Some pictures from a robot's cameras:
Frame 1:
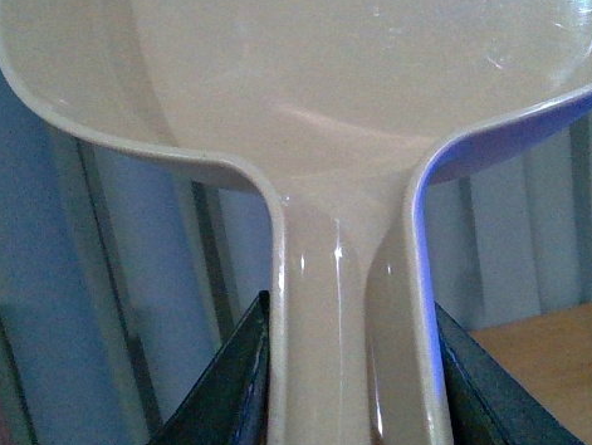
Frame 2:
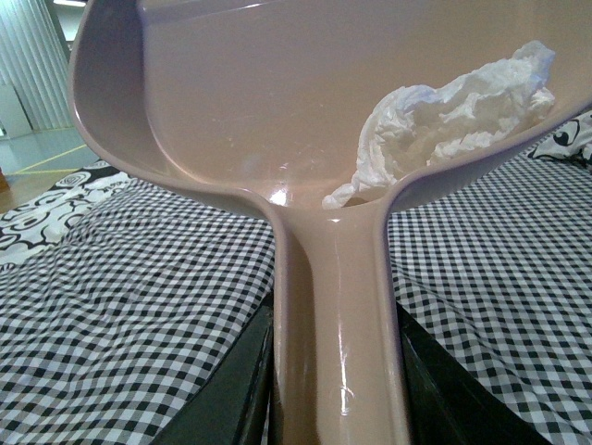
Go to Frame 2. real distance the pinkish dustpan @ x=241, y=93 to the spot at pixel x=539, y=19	138 millimetres
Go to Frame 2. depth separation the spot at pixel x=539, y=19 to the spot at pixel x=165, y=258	464 millimetres
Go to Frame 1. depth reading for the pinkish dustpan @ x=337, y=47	176 millimetres
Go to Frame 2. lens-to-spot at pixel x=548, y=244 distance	625 millimetres
